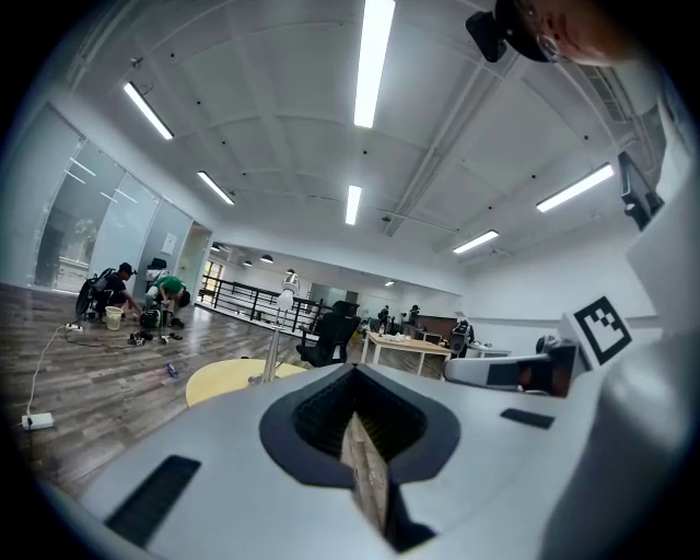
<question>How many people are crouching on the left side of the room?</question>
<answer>Two</answer>
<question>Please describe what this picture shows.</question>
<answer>A wide-angle view from a gripper shows a bright, open workspace with long ceiling lights, tables, a black office chair, people crouching on the left, and part of a person's face at the upper right.</answer>
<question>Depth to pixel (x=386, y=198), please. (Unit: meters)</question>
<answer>approx. 3.57 m</answer>
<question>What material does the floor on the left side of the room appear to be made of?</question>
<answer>Wood or wood-look planks</answer>
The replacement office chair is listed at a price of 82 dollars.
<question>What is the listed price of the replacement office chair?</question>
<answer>82 dollars</answer>
